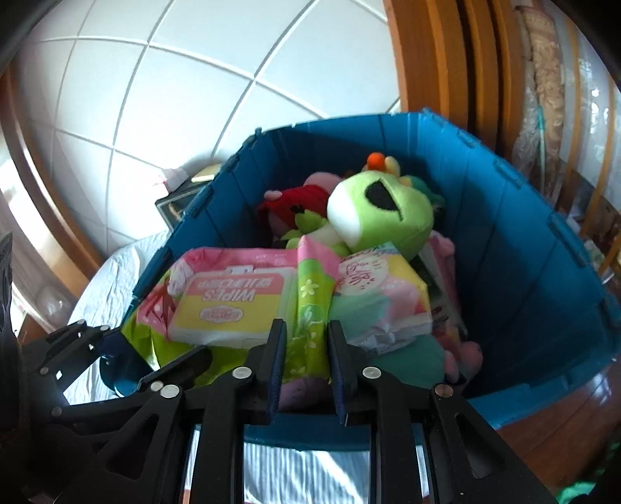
depth from camera for the green frog plush @ <380, 209>
Use centimeters. A rough figure will do.
Answer: Approx. 19 cm
Of the red plush @ <303, 202> and the pastel tissue pack @ <384, 295>, which is a longer way from the camera?
Answer: The red plush
Compute the depth of the point at <403, 337> in camera coordinates. Use centimeters. A rough figure will do.
Answer: Approx. 13 cm
please estimate depth for the point at <382, 186>
Use centimeters. A rough figure will do.
Answer: Approx. 20 cm
what depth is the point at <294, 149> at
Use centimeters. A rough figure will do.
Answer: Approx. 52 cm
The point at <267, 202> — depth in centimeters? A rough figure will do.
Answer: Approx. 33 cm
Given the point at <253, 96> and the point at <499, 189>, return the one closer to the camera.
Answer: The point at <499, 189>
